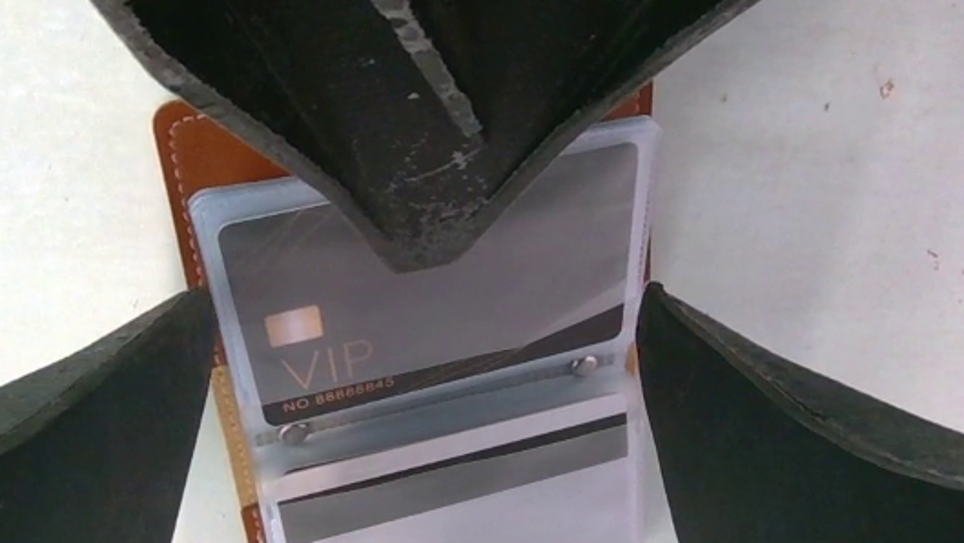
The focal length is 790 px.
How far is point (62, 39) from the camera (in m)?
0.142
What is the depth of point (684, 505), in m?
0.121
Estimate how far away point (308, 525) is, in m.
0.177
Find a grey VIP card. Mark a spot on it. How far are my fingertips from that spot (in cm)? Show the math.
Where the fingertips would meet: pixel (422, 306), depth ≈ 14.9 cm
Grey VIP card: pixel (363, 334), depth ≈ 16.4 cm
Ahead = object depth − fingertip depth = 16.4 − 14.9 = 1.5 cm
Right of the fingertips ≈ -1.3 cm
Down from the fingertips ≈ 0.7 cm
Total distance = √(ahead² + right² + down²) = √(1.5² + (-1.3)² + 0.7²) = 2.1 cm
